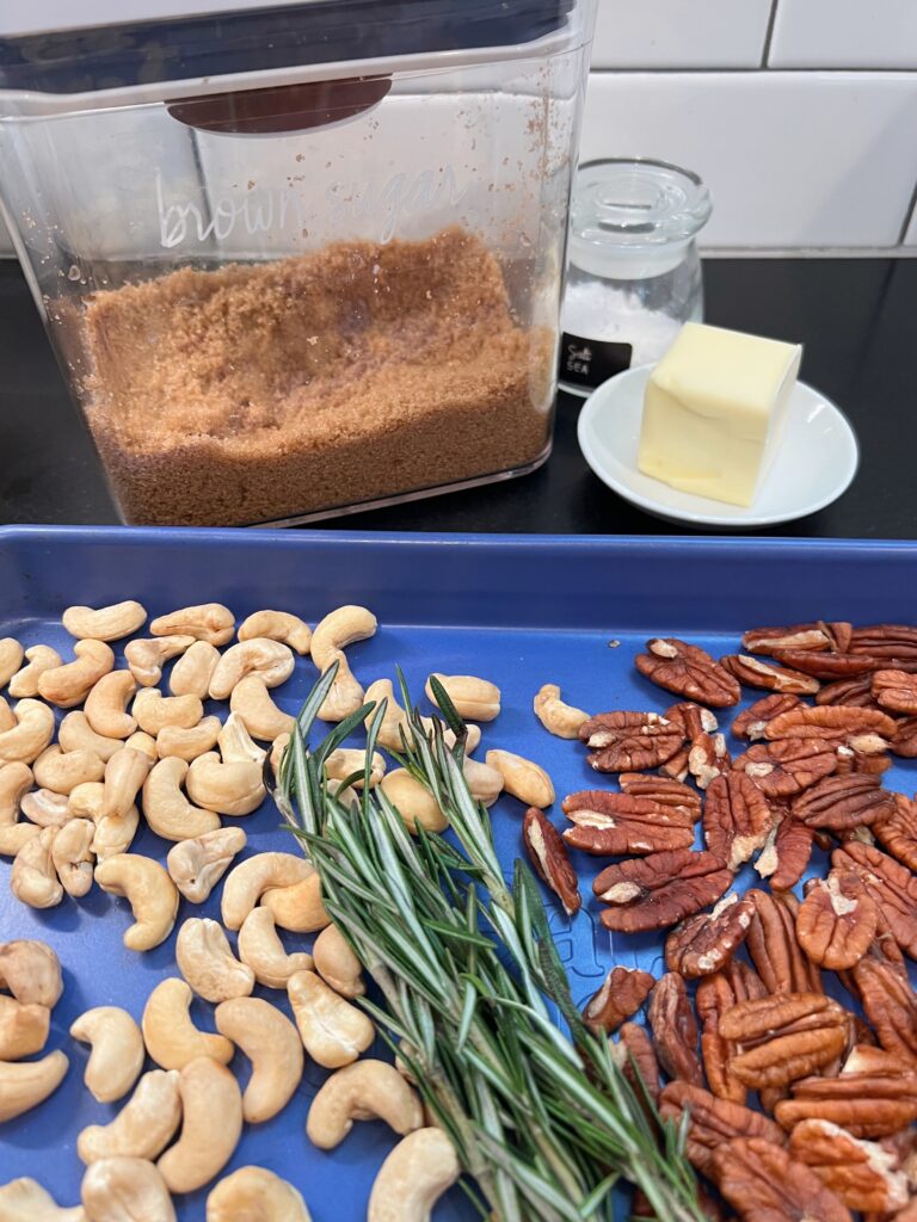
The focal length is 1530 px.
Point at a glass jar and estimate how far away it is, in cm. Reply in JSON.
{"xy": [628, 267], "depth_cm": 50.1}
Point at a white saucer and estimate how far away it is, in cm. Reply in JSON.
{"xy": [781, 491], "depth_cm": 47.4}
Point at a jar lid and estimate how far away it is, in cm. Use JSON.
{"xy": [634, 216], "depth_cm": 49.6}
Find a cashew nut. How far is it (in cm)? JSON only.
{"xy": [203, 1125], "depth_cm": 35.0}
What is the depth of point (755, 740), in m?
0.426
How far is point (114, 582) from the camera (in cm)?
45.2
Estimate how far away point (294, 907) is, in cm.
38.5
